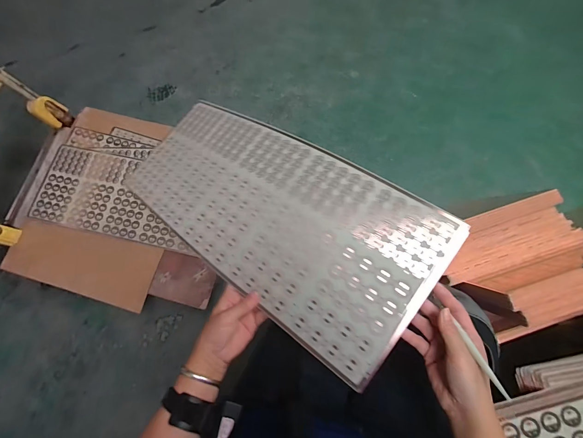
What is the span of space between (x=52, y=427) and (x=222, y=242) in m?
0.93

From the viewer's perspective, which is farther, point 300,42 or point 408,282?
point 300,42

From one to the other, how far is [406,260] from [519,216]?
41.6 cm

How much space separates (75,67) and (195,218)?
1.28 metres

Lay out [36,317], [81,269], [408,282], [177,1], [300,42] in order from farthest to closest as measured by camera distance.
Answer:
1. [177,1]
2. [300,42]
3. [36,317]
4. [81,269]
5. [408,282]

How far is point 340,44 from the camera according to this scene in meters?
1.25

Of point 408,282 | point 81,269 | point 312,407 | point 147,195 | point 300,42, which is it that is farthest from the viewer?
point 300,42

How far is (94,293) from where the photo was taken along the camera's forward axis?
84.9 cm

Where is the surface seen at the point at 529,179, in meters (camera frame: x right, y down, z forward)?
(0.852, -0.141, 1.072)

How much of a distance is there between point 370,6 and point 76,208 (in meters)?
1.35

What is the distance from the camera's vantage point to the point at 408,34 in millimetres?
1208

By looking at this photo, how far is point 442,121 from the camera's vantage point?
115.4 centimetres

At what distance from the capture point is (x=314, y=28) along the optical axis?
126.4 centimetres

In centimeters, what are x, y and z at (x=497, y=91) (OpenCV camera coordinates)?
(82.0, -50.5, 118.8)

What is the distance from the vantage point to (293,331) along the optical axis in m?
0.42

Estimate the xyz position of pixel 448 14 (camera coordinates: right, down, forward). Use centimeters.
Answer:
(65.0, -84.5, 123.9)

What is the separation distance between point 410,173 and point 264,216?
0.78 m

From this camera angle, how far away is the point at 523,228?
63.8cm

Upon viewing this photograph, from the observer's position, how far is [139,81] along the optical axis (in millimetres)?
1259

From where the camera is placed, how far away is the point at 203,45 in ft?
4.26

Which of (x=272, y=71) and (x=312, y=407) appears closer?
(x=312, y=407)

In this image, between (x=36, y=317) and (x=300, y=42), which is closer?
(x=36, y=317)

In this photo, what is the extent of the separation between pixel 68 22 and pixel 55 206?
3.286ft
